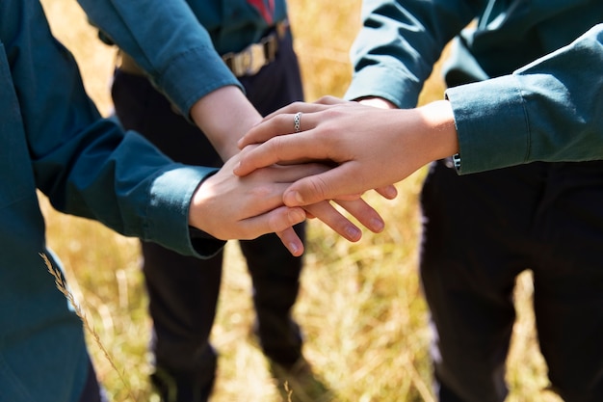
i need the depth for the shirt cuff at (489, 124) Answer: 108.4 cm
Quick check: width of the shirt cuff at (489, 124)? Answer: 8.5 cm
